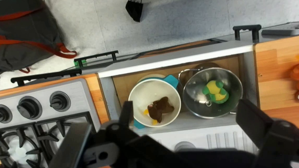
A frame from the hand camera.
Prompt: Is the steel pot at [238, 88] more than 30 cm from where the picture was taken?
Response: yes

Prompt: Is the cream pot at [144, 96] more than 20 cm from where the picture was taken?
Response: yes

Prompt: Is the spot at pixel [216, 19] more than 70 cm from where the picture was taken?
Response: yes

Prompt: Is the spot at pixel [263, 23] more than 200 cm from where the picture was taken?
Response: no

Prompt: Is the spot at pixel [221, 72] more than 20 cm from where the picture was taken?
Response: yes

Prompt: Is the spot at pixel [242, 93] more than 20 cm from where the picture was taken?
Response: yes

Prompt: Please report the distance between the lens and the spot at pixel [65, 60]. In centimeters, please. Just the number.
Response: 112.6

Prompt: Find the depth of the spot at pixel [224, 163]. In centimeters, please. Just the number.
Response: 8.5

